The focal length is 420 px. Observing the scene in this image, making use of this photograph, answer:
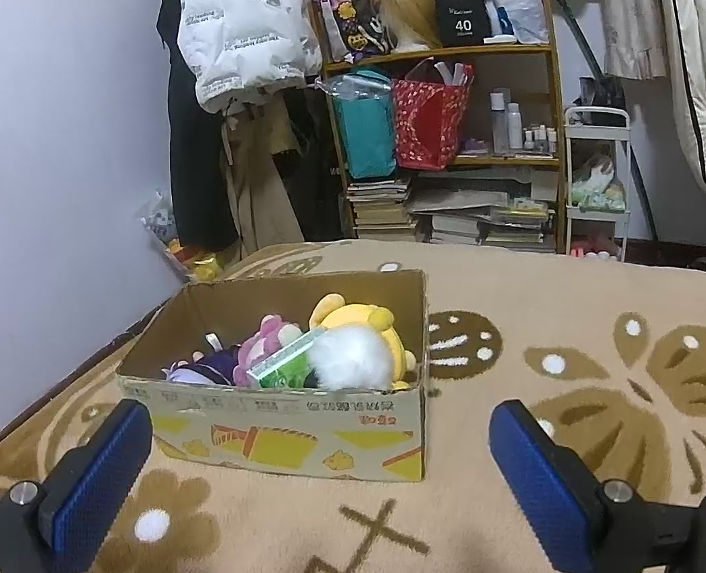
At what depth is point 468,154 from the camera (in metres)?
1.179

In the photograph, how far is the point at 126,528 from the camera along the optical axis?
0.911ft

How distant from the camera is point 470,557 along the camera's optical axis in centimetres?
24.0

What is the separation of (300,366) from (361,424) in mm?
66

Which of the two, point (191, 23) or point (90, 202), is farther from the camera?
point (90, 202)

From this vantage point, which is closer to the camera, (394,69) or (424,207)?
(394,69)

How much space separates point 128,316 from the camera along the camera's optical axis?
1301mm

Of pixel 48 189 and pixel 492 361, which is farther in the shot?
pixel 48 189

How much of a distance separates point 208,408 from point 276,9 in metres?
1.036

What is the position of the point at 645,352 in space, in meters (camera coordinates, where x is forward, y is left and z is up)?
(0.366, -0.317, -0.070)

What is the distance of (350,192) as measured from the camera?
1.304 meters

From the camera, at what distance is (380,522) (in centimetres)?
28.0

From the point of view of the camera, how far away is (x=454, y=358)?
423 mm

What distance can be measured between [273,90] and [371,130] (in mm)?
313

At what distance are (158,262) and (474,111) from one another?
1203 millimetres

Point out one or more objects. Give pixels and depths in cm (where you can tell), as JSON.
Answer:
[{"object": "yellow plush", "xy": [363, 320]}, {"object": "pink plush", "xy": [265, 340], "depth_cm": 35.9}, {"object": "open cardboard box", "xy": [282, 431], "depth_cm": 29.0}, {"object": "white fluffy ball", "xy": [346, 360], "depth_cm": 25.7}]

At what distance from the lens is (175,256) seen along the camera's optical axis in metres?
1.293

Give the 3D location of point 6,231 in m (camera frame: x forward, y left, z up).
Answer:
(0.874, 0.976, 0.156)
